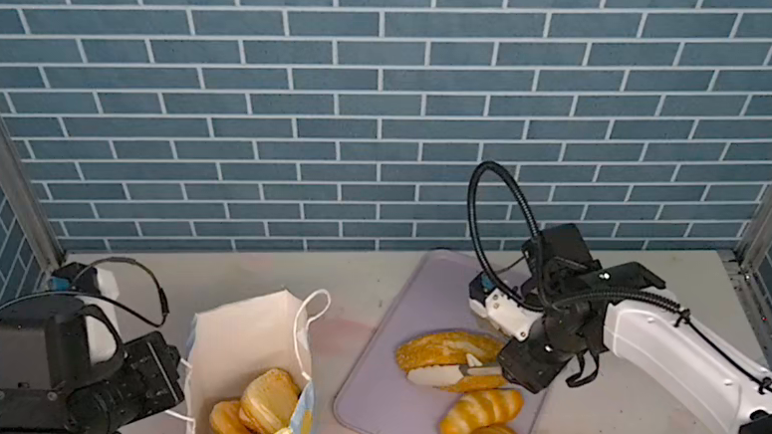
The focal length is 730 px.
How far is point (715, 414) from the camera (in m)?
0.573
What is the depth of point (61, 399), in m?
0.522
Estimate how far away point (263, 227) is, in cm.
125.6
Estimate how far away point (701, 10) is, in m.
0.958
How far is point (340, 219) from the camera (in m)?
1.241
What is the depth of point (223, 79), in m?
1.031
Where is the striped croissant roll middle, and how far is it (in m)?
(466, 413), 1.003 m
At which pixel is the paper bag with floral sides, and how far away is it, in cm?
(249, 382), 85.0 cm
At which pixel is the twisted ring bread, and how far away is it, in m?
(230, 433), 0.834 m
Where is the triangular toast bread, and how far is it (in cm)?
(267, 406), 82.3 cm
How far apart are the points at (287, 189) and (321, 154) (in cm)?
9.1
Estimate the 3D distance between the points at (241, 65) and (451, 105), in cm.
30.3
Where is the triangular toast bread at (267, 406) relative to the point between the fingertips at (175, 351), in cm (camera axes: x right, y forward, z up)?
8.0, 8.4, -6.5
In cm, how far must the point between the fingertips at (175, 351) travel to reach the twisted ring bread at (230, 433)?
14.0
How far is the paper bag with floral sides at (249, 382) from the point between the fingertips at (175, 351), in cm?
13.0
